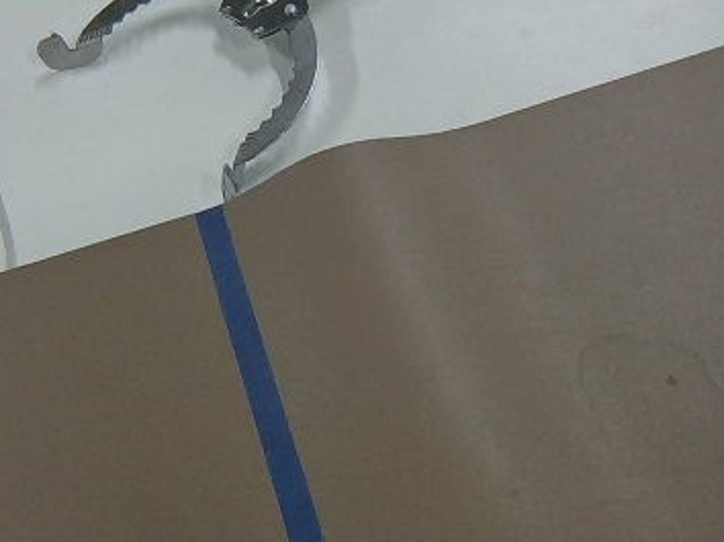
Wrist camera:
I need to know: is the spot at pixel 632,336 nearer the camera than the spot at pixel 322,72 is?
yes
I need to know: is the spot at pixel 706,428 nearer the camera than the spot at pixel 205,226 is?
yes
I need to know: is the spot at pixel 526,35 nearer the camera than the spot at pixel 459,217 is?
no
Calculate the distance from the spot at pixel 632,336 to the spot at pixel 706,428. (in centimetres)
3.7
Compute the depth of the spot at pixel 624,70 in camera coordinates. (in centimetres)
49.9
